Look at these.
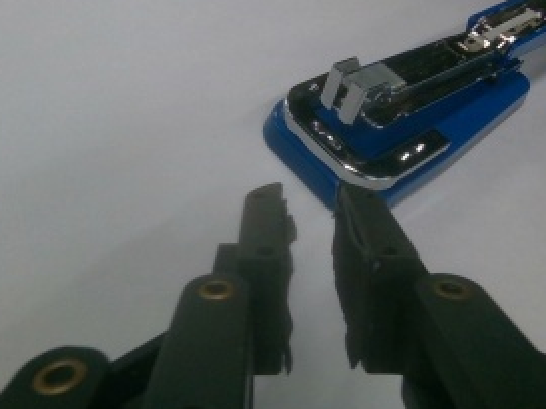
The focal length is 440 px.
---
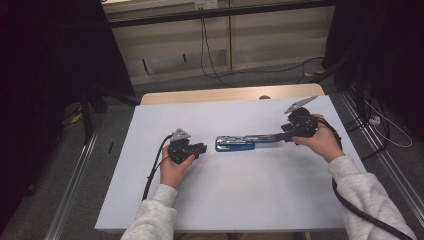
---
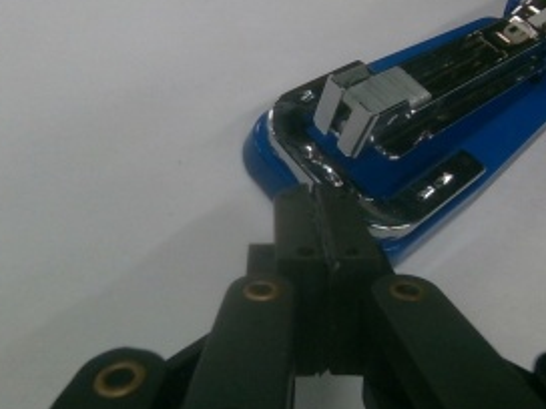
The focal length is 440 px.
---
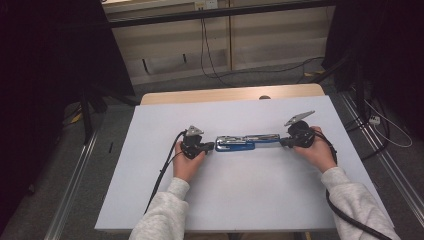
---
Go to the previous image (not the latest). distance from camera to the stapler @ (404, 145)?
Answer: The z-distance from the camera to the stapler @ (404, 145) is 11.0 centimeters.
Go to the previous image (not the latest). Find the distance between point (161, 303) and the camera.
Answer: The photo places point (161, 303) at a depth of 10.5 centimeters.
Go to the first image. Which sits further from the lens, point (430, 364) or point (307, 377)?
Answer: As for point (307, 377) and point (430, 364), the farther away is point (307, 377).
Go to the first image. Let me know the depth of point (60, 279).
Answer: The scene depth at point (60, 279) is 12.3 centimeters.
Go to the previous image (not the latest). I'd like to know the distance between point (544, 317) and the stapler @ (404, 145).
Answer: The real-world distance between point (544, 317) and the stapler @ (404, 145) is approximately 6.4 centimeters.
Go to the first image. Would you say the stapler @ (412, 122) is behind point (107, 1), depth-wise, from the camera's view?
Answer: no
